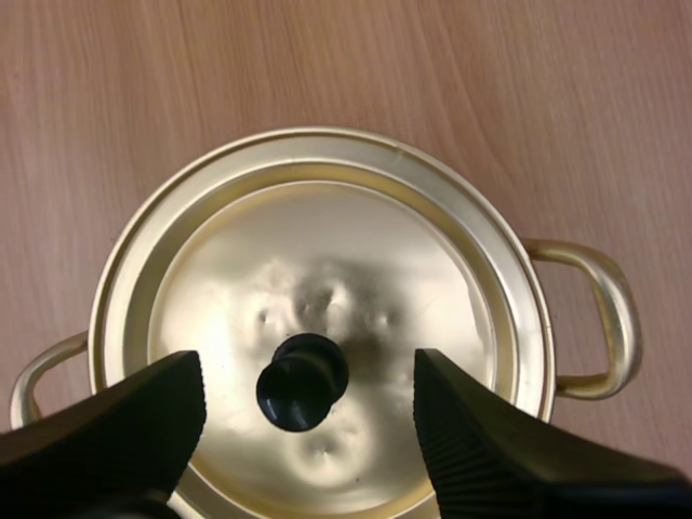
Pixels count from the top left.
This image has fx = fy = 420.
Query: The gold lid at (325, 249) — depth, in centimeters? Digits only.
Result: 16.0
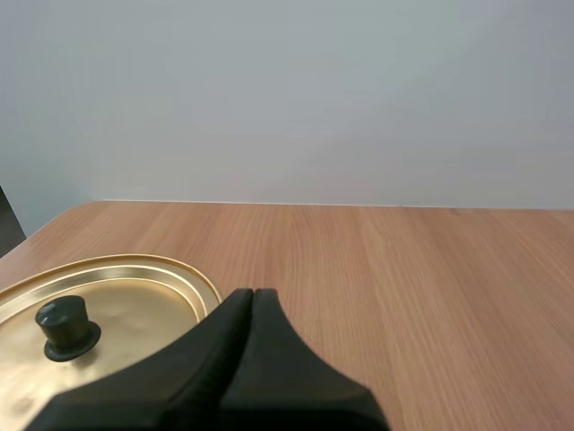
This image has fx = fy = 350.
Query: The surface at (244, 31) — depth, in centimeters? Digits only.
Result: 39.3
